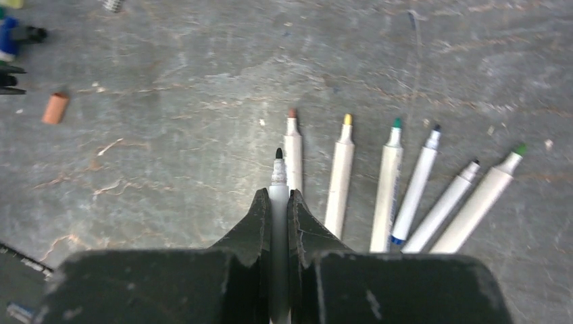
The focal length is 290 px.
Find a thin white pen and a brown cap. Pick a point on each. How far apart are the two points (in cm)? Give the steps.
Thin white pen: pixel (418, 180), depth ≈ 20.0 cm
Brown cap: pixel (58, 99), depth ≈ 27.4 cm
Difference in the image plane ≈ 31.5 cm
Depth difference = 27.4 - 20.0 = 7.4 cm
Straight-line distance = √(difference in the image plane² + depth difference²) = √(31.5² + 7.4²) = 32.4 cm
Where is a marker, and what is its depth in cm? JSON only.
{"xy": [498, 178], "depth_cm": 18.6}
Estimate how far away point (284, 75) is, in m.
0.220
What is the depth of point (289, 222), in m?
0.100
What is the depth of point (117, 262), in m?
0.034
